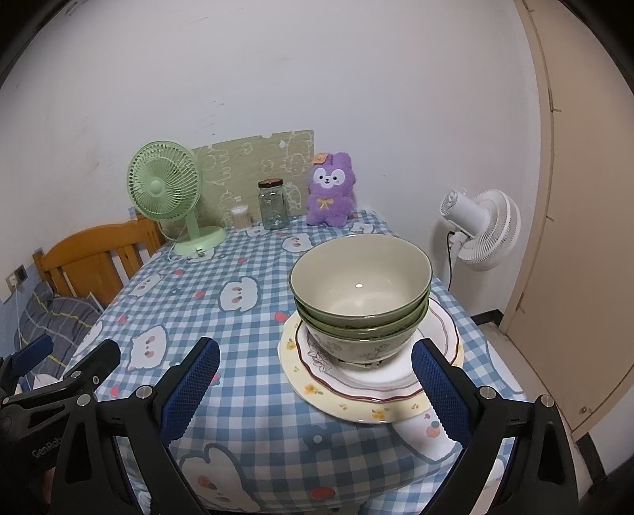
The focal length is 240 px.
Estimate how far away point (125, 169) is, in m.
0.599
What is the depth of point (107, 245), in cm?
69.2
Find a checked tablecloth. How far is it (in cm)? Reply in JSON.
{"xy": [246, 317], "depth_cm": 36.8}
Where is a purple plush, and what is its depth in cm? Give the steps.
Pixel: (331, 190)
Opposite edges: (309, 189), (353, 189)
Size in the image = 353 - 309 = 44 px
Physical size ~ 12.4 cm
Distance from the camera = focal length * physical size / size in the image = 240 * 12.4 / 44 = 67.6 cm
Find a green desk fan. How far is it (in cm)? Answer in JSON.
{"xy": [167, 190], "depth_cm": 47.4}
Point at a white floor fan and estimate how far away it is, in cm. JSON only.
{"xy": [484, 226], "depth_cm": 62.2}
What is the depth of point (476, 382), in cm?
21.9
